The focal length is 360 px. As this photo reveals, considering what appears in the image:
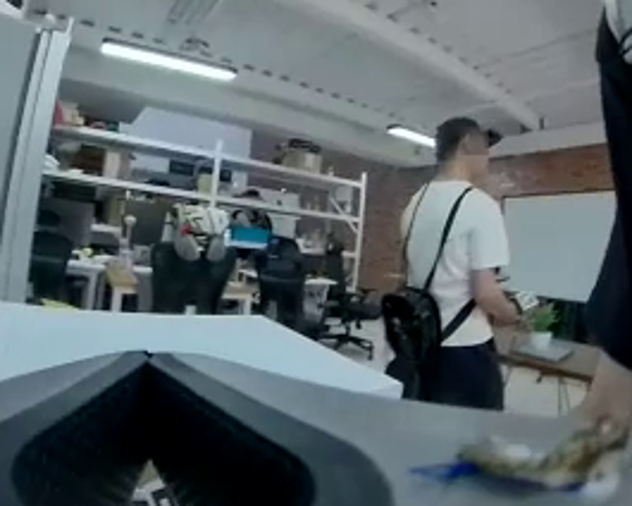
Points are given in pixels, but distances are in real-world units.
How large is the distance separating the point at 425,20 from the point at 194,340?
3.103 m

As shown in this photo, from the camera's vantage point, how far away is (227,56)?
3279 millimetres

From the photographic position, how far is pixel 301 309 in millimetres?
2806

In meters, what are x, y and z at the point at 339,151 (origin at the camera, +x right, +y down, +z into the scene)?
(0.322, -1.202, 4.375)

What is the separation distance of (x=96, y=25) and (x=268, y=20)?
66.43 inches

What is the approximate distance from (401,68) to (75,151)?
345.6cm

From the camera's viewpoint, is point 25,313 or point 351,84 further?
point 351,84

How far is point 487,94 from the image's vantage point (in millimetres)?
3571

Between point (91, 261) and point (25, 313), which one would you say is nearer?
point (25, 313)

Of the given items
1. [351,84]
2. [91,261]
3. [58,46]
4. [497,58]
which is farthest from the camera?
[351,84]

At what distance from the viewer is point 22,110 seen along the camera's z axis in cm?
42.7

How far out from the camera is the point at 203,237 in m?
1.908

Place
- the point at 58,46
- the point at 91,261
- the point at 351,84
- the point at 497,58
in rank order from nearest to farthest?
1. the point at 58,46
2. the point at 91,261
3. the point at 497,58
4. the point at 351,84

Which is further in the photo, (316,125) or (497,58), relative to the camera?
(316,125)

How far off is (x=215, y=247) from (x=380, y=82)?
2.954 metres

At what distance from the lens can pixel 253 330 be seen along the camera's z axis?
0.574 metres

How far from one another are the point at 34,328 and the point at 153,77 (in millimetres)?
3691

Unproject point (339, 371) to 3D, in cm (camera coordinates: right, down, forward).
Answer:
(3.2, 14.1, 45.3)

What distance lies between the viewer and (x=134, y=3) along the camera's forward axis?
225.4cm

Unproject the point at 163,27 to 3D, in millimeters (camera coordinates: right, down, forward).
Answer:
(-1297, -2078, 2678)

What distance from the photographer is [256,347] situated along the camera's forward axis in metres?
0.491

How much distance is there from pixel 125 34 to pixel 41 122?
325.5cm

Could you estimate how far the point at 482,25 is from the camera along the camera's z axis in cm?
265.3
